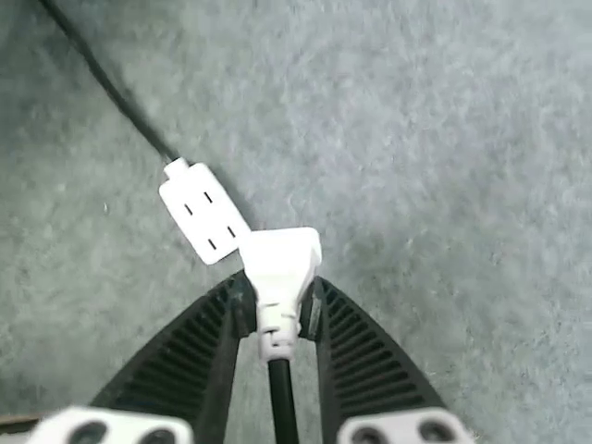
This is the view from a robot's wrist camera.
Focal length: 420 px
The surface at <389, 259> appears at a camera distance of 0.266 metres.
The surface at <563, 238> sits 0.297 metres from the camera.
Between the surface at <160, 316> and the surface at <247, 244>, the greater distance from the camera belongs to the surface at <160, 316>.
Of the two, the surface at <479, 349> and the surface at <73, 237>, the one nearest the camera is the surface at <73, 237>.
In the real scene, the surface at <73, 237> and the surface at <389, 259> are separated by 0.183 metres, point to point.
